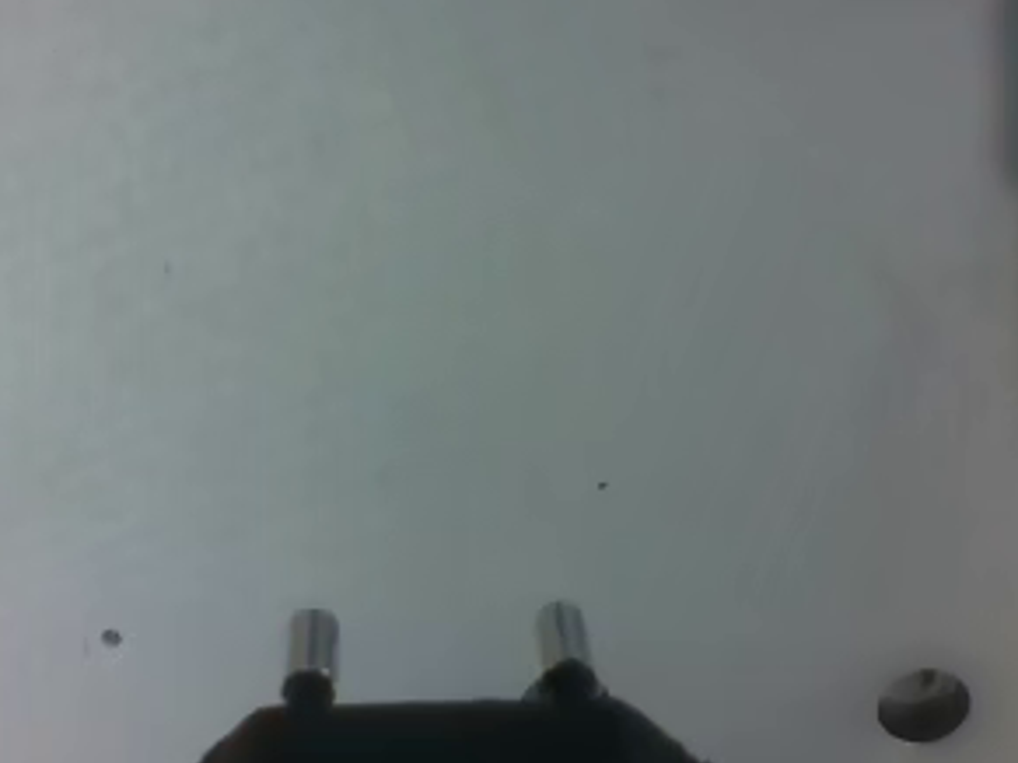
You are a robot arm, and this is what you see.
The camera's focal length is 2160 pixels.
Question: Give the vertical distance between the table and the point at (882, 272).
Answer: ~0.0 centimetres

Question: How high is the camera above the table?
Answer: ~33.6 centimetres

